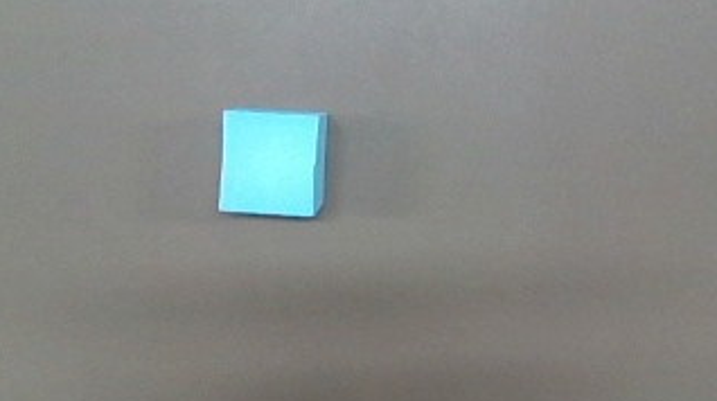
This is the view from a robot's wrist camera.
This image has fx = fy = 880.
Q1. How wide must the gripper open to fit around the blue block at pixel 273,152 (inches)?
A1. I'd say 2.5 in.

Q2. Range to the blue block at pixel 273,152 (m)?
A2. It's roughly 0.536 m from the lens.

